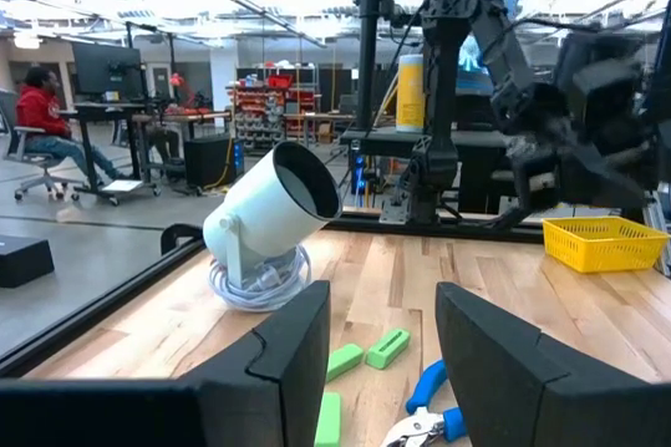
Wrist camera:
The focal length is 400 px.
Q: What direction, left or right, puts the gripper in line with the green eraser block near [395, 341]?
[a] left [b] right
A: [b]
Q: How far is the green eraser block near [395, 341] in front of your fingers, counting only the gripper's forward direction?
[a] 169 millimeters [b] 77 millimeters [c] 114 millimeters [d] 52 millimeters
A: [a]
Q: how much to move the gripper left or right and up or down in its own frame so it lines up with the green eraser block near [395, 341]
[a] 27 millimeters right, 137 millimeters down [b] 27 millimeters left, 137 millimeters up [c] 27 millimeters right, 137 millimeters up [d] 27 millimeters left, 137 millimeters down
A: [a]
